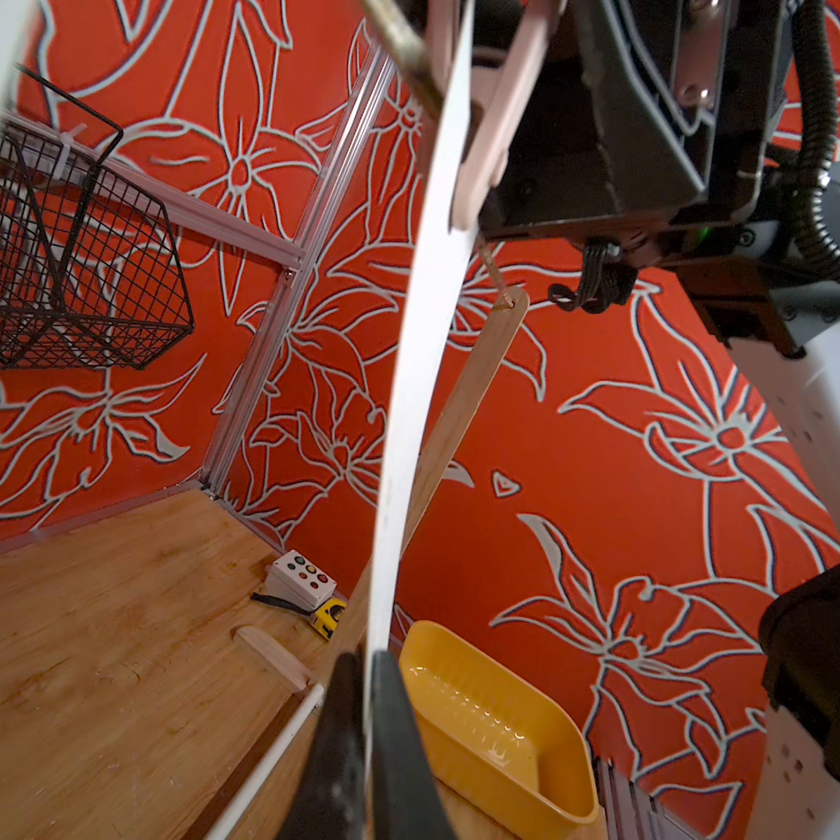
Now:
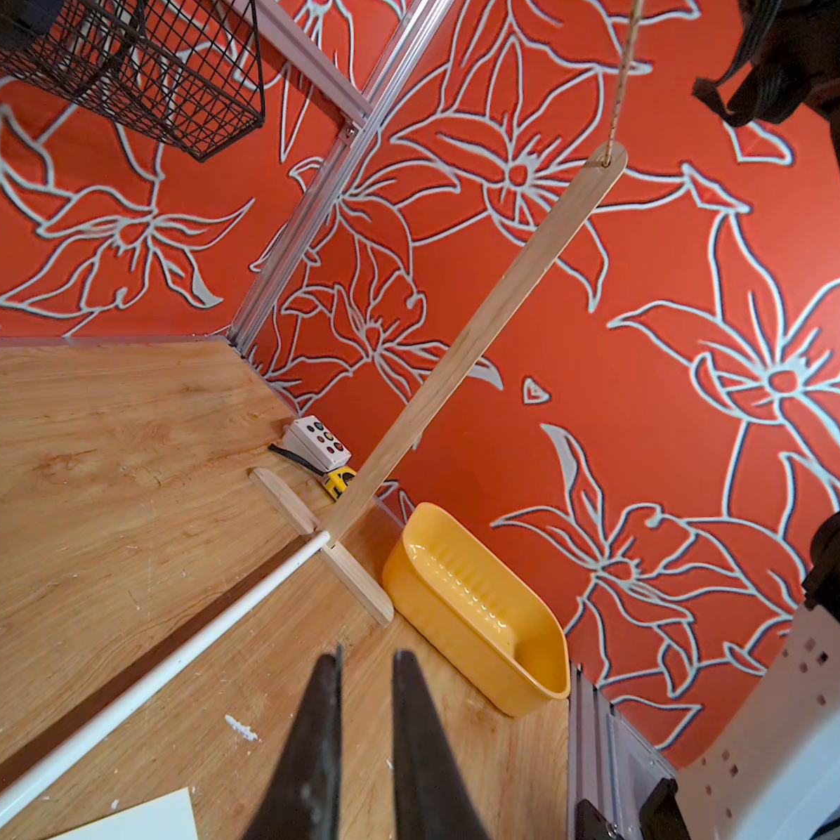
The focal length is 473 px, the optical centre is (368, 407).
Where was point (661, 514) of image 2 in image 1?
[652, 585]
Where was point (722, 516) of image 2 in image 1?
[710, 578]
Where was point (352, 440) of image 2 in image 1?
[336, 564]
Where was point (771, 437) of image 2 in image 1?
[735, 492]
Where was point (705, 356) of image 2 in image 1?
[654, 425]
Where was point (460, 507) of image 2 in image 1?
[454, 614]
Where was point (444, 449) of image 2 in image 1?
[429, 554]
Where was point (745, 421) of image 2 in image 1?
[707, 481]
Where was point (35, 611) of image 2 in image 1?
out of view
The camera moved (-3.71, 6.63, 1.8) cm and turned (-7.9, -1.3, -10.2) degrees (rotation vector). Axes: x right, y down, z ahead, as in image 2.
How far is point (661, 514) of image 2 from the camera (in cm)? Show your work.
Match in image 1: (652, 585)
Lens distortion: small, but non-square pixels can throw off triangulation
Depth ≈ 63.5 cm
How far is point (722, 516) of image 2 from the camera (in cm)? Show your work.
Match in image 1: (710, 578)
Lens distortion: small, but non-square pixels can throw off triangulation
Depth ≈ 60.7 cm
